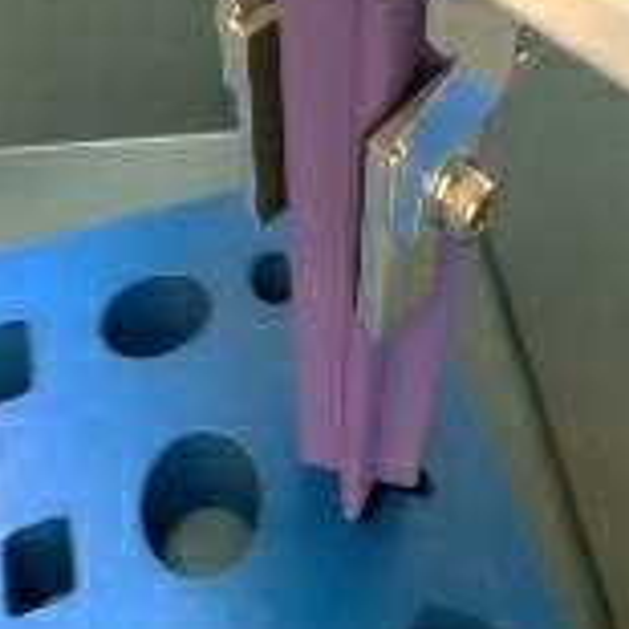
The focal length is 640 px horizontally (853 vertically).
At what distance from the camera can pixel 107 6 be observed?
34.2 centimetres

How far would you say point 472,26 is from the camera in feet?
0.328

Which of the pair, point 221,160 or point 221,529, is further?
point 221,160

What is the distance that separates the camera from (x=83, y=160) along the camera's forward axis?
36.6cm

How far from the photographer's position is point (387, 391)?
0.185 m

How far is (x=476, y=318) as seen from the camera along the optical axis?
332 mm

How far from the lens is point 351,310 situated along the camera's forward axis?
161 mm

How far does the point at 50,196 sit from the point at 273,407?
0.612 feet

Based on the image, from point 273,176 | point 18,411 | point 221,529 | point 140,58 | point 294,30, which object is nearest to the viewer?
point 294,30

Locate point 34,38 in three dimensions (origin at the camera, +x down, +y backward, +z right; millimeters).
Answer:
(-111, -343, -151)

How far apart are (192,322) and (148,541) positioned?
0.277ft

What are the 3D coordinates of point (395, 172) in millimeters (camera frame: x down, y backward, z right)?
(-19, -117, 15)

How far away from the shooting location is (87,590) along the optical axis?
204 mm

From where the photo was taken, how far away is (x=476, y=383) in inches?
12.36

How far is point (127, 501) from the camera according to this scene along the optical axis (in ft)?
0.720

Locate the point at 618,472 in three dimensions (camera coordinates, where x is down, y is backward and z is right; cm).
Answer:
(5.1, -26.9, 13.0)

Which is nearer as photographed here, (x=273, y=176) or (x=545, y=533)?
(x=273, y=176)

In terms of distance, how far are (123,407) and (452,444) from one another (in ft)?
0.409

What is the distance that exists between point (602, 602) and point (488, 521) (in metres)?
0.079

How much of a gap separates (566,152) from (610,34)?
0.277 metres

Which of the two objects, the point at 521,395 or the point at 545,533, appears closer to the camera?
the point at 545,533

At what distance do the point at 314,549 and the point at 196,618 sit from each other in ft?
0.141

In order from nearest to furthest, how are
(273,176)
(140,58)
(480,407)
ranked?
(273,176)
(480,407)
(140,58)
